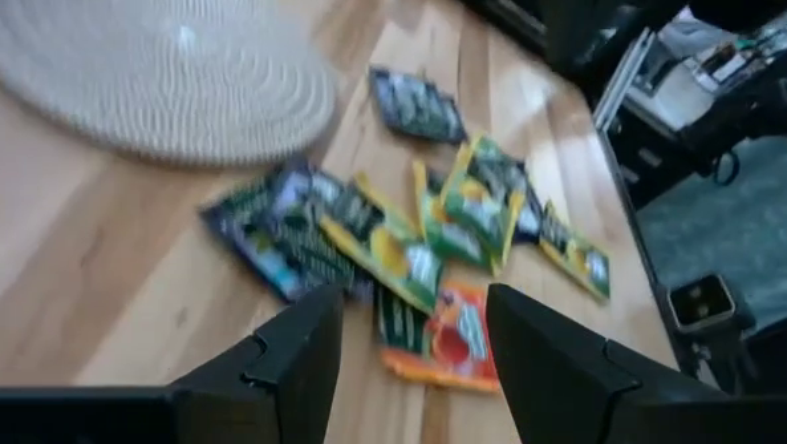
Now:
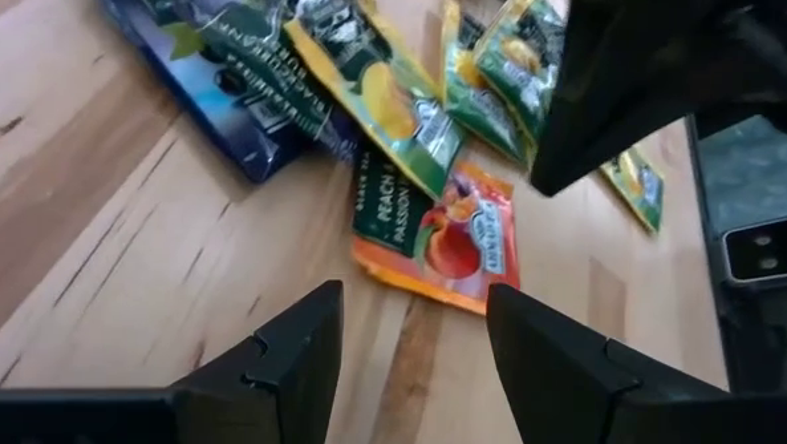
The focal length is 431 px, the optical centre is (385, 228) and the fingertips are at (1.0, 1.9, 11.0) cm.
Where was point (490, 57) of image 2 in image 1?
[452, 197]
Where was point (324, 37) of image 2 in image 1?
[342, 217]
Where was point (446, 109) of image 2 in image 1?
[427, 245]
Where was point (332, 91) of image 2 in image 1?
[353, 254]
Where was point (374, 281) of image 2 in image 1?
[399, 377]
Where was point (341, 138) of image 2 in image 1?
[363, 285]
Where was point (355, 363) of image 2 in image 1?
[396, 441]
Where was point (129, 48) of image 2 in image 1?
[231, 253]
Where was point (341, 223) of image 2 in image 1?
[372, 341]
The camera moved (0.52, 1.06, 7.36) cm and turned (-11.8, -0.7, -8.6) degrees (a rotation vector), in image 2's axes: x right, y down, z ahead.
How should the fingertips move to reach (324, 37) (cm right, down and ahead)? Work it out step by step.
Same point in image 1: (342, 217)
Lens distortion: small
With the camera's turn undone = (342, 217) rotated by (11.8, 0.7, 8.6) degrees = (355, 121)
Shift in y = 121 − 37 = 84 px
Pixels from centre = 121 − 228 = -107 px
Depth = (focal length × move down − pixels from centre × move ahead) / shift = (431 × 1.06 − (-107) × 7.36) / 84 = (456.86 − (-787.52)) / 84 = 1244.38 / 84 = 14.8 cm
Right of the camera = (x − centre x) × depth / focal length = (324 − 385) × 14.8 / 431 = -2.1 cm
Down from the camera = (y − centre y) × depth / focal length = (37 − 228) × 14.8 / 431 = -6.6 cm
From the fingertips = (right, down, depth) − fingertips = (-2.1, -6.6, 14.8) − (1.0, 1.9, 11.0) = (-3.1, -8.5, 3.8) cm
Between the fingers? no
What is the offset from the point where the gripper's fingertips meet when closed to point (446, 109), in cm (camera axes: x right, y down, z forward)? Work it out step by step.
Same point in image 1: (427, 245)
Lens distortion: small
With the camera's turn undone = (427, 245) rotated by (11.8, 0.7, 8.6) degrees = (437, 162)
Shift in y = 162 − 109 = 53 px
Pixels from centre = 162 − 228 = -66 px
Depth = (focal length × move down − pixels from centre × move ahead) / shift = (431 × 1.06 − (-66) × 7.36) / 53 = (456.86 − (-485.76)) / 53 = 942.62 / 53 = 17.8 cm
Right of the camera = (x − centre x) × depth / focal length = (446 − 385) × 17.8 / 431 = 2.5 cm
Down from the camera = (y − centre y) × depth / focal length = (109 − 228) × 17.8 / 431 = -4.9 cm
From the fingertips = (right, down, depth) − fingertips = (2.5, -4.9, 17.8) − (1.0, 1.9, 11.0) = (1.5, -6.8, 6.8) cm
Between the fingers? no
